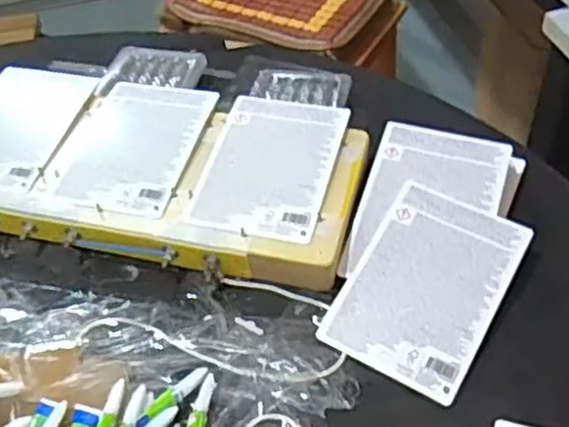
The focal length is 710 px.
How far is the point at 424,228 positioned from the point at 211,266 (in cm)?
18.5

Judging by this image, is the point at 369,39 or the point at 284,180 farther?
the point at 369,39

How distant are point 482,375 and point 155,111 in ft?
1.280

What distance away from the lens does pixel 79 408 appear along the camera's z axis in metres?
0.524

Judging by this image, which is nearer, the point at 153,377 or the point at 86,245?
the point at 153,377

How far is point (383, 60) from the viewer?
4.078 feet

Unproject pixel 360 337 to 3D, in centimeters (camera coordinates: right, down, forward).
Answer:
(6.0, 9.9, 56.1)

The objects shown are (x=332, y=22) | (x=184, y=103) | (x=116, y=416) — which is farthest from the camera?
(x=332, y=22)

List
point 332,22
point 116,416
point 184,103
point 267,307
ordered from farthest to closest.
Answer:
point 332,22
point 184,103
point 267,307
point 116,416

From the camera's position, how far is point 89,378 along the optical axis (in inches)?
21.65

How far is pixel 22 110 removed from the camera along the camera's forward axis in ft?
2.357

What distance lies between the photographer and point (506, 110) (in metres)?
1.855

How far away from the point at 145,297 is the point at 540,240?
343 millimetres

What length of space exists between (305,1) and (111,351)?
2.544 ft

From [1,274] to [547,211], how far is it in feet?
1.624

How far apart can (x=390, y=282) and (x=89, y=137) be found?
32.5 cm

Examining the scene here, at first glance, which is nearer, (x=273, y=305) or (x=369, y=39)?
(x=273, y=305)

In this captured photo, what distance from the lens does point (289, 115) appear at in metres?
0.690

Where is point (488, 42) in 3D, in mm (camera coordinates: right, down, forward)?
(535, -449, 1871)

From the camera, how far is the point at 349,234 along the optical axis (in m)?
0.616

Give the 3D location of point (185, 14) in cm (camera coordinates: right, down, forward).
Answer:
(-16.8, -33.7, 119.0)

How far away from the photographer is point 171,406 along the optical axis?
514 mm

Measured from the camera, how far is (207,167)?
649 mm
